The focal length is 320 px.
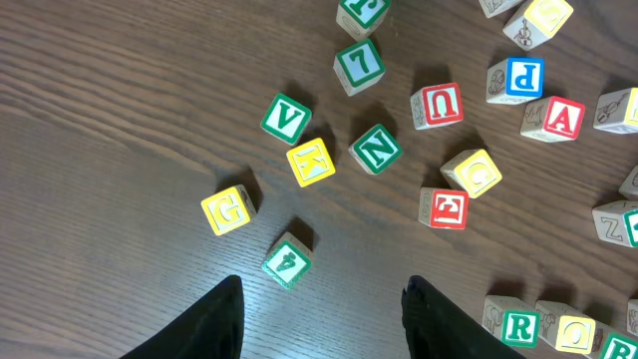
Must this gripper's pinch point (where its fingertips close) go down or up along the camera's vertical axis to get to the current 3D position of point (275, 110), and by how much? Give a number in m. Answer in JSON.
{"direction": "up", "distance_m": 0.087}

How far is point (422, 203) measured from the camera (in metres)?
0.276

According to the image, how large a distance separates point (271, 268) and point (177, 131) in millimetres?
141

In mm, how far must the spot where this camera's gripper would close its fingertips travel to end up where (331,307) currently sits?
207

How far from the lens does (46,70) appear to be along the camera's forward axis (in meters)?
0.271

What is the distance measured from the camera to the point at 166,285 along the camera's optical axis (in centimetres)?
28.1

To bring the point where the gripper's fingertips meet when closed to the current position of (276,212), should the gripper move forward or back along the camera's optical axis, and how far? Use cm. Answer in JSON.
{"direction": "forward", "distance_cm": 18.6}

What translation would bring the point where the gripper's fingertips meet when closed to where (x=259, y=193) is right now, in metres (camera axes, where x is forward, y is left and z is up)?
(0.185, 0.052, 0.022)

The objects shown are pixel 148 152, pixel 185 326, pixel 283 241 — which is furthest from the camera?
pixel 148 152

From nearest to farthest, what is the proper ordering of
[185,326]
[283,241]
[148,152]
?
[185,326]
[283,241]
[148,152]

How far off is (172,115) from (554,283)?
1.215 ft

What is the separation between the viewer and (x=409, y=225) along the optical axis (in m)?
0.285

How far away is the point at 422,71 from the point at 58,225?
34.1 cm

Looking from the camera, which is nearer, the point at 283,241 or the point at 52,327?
the point at 283,241

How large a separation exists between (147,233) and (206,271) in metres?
0.061

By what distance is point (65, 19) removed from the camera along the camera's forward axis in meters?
0.270

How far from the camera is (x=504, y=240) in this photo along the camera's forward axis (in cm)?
28.8

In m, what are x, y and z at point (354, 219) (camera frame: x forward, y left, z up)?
(0.283, -0.029, -0.035)

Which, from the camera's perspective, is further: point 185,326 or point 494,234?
point 494,234

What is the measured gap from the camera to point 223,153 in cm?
27.8

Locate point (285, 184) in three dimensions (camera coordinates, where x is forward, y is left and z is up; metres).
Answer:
(0.280, 0.031, -0.004)

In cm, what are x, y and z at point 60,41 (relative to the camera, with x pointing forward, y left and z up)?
(27.0, 22.0, 11.7)

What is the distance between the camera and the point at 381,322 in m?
0.288

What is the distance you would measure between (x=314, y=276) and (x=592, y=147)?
27.4 centimetres

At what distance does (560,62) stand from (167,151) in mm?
352

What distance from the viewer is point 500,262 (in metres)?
0.289

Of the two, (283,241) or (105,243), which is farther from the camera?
(105,243)
